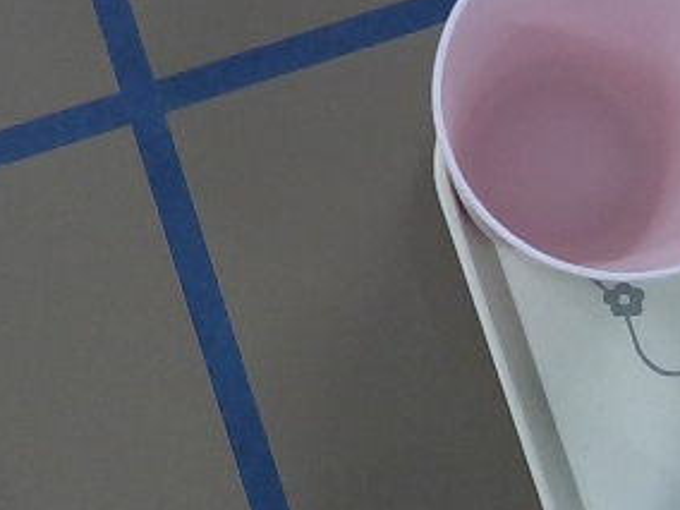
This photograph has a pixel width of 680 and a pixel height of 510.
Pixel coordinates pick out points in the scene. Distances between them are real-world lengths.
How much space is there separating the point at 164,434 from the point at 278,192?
0.236ft

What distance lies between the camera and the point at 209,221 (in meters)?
0.303

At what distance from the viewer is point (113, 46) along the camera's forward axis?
30.9 centimetres

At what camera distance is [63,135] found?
307 mm

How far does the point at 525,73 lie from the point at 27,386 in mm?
156

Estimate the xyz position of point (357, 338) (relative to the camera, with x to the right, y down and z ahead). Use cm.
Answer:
(0.5, 2.3, 29.8)

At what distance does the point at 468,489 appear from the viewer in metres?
0.293

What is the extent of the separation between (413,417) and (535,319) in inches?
1.64

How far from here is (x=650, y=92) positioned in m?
0.280

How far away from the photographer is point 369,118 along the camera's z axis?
0.305 meters

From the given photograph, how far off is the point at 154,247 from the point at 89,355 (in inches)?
1.32

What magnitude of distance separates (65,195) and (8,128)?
25 millimetres

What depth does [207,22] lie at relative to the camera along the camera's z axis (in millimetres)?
310

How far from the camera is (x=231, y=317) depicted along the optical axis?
300 millimetres

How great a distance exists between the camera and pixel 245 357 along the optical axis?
299 millimetres

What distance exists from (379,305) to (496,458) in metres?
0.051

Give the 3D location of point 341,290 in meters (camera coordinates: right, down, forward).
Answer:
(0.000, 0.010, 0.300)

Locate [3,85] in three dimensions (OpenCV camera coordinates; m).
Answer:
(-0.093, -0.047, 0.309)
